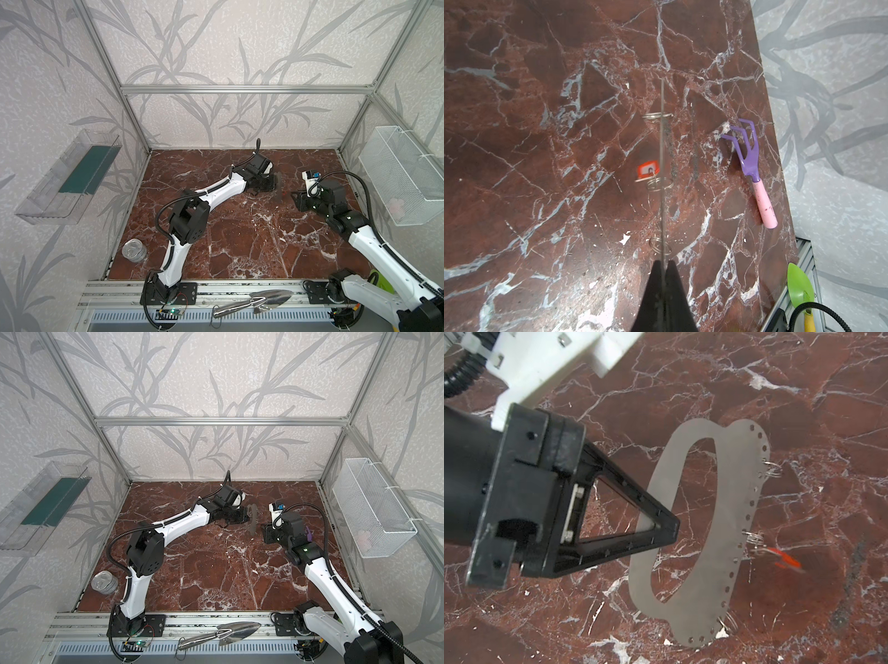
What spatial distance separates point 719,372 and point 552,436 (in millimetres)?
362

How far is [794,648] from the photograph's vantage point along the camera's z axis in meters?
0.26

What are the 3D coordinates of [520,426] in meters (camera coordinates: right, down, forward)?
(-0.053, -0.024, 0.124)

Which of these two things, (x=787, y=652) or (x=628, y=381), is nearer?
(x=787, y=652)

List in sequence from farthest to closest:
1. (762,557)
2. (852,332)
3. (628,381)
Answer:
(628,381), (852,332), (762,557)

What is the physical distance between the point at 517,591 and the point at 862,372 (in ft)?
1.52

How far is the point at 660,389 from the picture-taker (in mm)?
462

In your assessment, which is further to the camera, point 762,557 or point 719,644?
point 762,557

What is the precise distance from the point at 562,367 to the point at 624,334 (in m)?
0.03

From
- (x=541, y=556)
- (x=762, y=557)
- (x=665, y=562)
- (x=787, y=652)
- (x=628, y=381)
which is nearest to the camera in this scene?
(x=541, y=556)

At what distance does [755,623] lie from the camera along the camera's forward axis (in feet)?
0.91

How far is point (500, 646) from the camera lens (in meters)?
0.34

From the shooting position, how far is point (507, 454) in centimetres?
12.3

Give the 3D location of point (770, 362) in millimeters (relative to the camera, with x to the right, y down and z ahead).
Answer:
(140, -168, 424)

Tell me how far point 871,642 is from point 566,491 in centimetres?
25.3

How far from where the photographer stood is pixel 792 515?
0.32 meters

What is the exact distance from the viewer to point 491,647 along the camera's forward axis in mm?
346

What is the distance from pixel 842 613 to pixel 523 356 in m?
0.28

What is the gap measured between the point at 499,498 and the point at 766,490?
0.890 ft

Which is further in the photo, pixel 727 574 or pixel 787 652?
pixel 727 574

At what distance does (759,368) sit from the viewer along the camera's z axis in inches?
16.77

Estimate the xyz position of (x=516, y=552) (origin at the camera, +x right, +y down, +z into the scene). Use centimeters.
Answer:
(-6.3, 2.2, 14.1)

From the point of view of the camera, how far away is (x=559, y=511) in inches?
5.91
